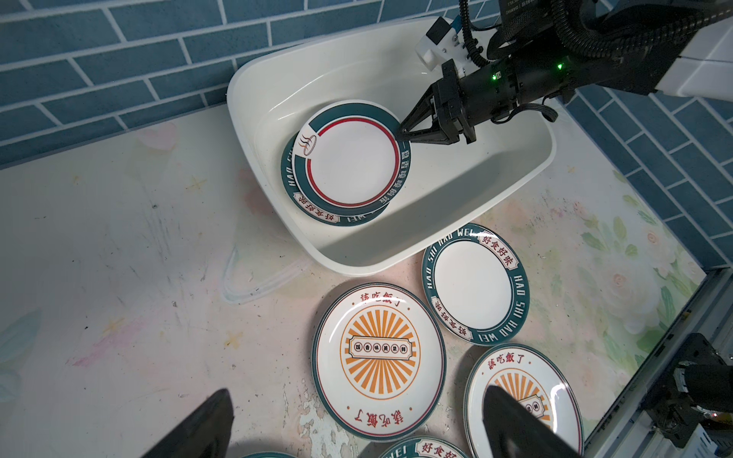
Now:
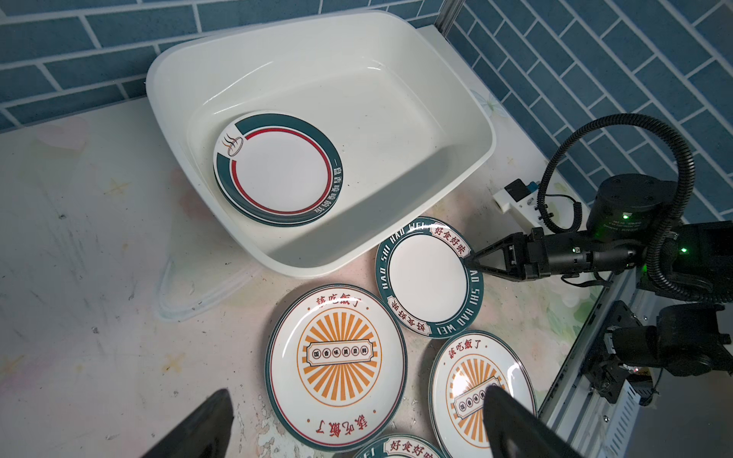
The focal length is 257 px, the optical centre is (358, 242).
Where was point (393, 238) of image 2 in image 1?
[441, 242]
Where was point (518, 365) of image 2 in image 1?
[564, 386]
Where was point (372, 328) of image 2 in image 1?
[412, 328]
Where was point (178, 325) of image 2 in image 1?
[239, 307]
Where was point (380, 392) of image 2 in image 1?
[417, 392]
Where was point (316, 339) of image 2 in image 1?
[358, 333]
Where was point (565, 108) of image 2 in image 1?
[642, 112]
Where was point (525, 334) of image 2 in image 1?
[576, 356]
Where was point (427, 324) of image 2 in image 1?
[469, 329]
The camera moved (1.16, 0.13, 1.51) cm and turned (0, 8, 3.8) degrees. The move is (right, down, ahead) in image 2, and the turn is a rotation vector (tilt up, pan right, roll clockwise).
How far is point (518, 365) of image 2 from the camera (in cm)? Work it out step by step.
Same point in image 1: (564, 386)
Lens distortion: small, but non-square pixels can throw off triangulation
Estimated depth ≈ 39.5 cm
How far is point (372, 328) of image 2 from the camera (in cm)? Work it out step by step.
Same point in image 1: (412, 328)
Lens distortion: small
With the camera's turn undone = (412, 328) rotated by (0, -8, -3.8) degrees = (381, 324)
Shift in x = 381 - 372 = 9 px, too small to triangulate
Estimated depth ≈ 35.2 cm
